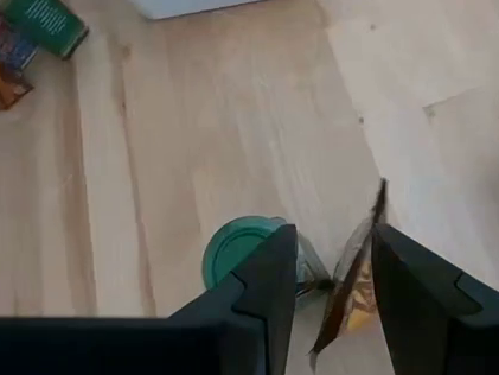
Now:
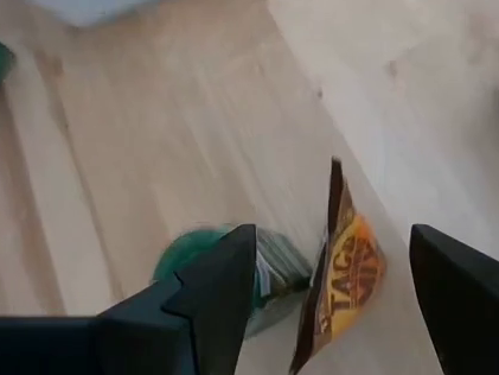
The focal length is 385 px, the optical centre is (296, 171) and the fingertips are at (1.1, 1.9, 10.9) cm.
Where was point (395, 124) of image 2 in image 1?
[425, 160]
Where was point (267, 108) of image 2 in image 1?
[311, 124]
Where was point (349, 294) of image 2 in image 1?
[365, 299]
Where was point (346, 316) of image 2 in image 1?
[361, 317]
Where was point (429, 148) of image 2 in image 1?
[452, 188]
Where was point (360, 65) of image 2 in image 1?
[402, 102]
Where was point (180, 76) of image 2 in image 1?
[237, 81]
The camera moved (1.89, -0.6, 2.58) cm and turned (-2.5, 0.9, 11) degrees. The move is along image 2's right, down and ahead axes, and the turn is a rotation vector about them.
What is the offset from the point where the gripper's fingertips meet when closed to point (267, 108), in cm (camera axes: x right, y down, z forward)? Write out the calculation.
Same point in image 1: (311, 124)
Lens distortion: small
Corrected for the turn = (311, 124) rotated by (2.5, -0.9, -11) degrees = (294, 106)
Parallax in x = 294 - 267 = 27 px
Pixels from centre = 294 - 296 = -2 px
Depth = (focal length * move right - pixels from centre * move ahead) / parallax = (385 * 1.89 - (-2) * 2.58) / 27 = (727.65 - (-5.16)) / 27 = 732.81 / 27 = 27.1 cm
Right of the camera = (x - centre x) * depth / focal length = (267 - 296) * 27.1 / 385 = -2.0 cm
Down from the camera = (y - centre y) * depth / focal length = (108 - 171) * 27.1 / 385 = -4.4 cm
From the fingertips = (right, down, depth) - fingertips = (-2.0, -4.4, 27.1) - (1.1, 1.9, 10.9) = (-3.1, -6.3, 16.2) cm
If I closed now, would that point be between the fingertips? no
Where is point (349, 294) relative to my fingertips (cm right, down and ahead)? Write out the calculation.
Same point in image 1: (365, 299)
Lens distortion: small
Corrected for the turn = (365, 299) rotated by (2.5, -0.9, -11) degrees = (379, 266)
Parallax in x = 379 - 349 = 30 px
Pixels from centre = 379 - 296 = 83 px
Depth = (focal length * move right - pixels from centre * move ahead) / parallax = (385 * 1.89 - 83 * 2.58) / 30 = (727.65 - 214.14) / 30 = 513.51 / 30 = 17.1 cm
Right of the camera = (x - centre x) * depth / focal length = (349 - 296) * 17.1 / 385 = 2.4 cm
Down from the camera = (y - centre y) * depth / focal length = (294 - 171) * 17.1 / 385 = 5.5 cm
From the fingertips = (right, down, depth) - fingertips = (2.4, 5.5, 17.1) - (1.1, 1.9, 10.9) = (1.3, 3.6, 6.2) cm
If I closed now, would that point be between the fingertips? no
